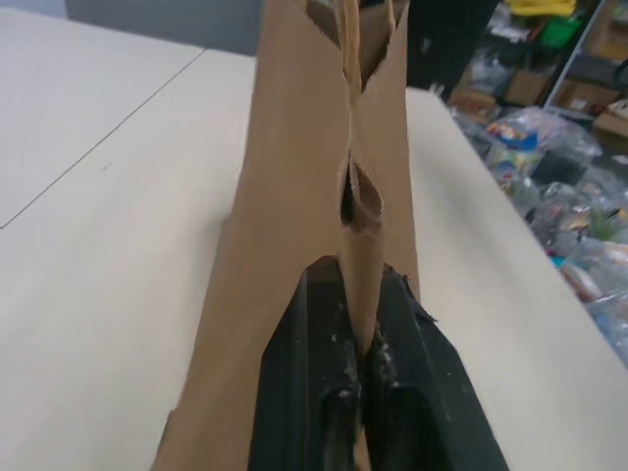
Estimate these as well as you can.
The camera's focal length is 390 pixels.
Seen from the camera, the surface at (x=557, y=281) lies at a depth of 31 cm.
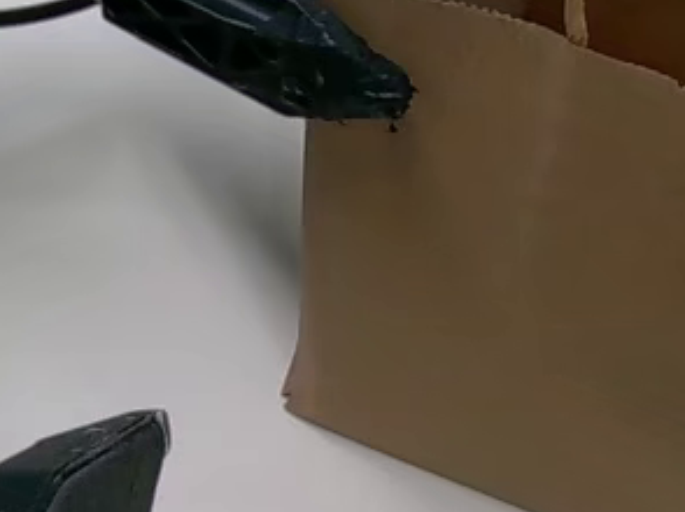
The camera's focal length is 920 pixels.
Seen from the camera, the surface at (x=637, y=73) lies at a depth of 18 cm.
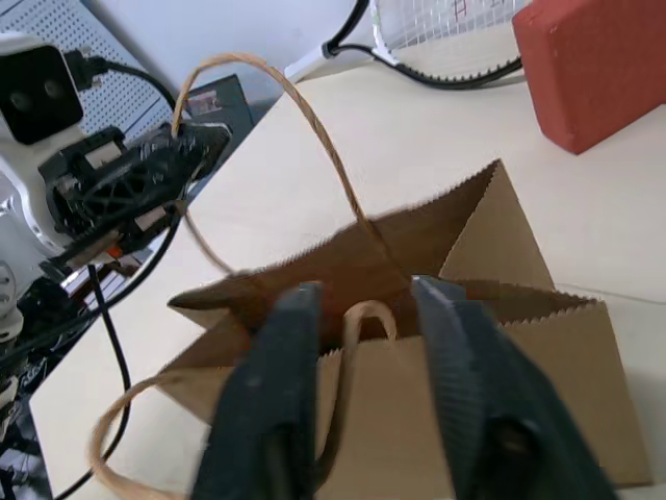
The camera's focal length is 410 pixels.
Seen from the camera, the surface at (x=298, y=329) lies at a depth of 8 cm.
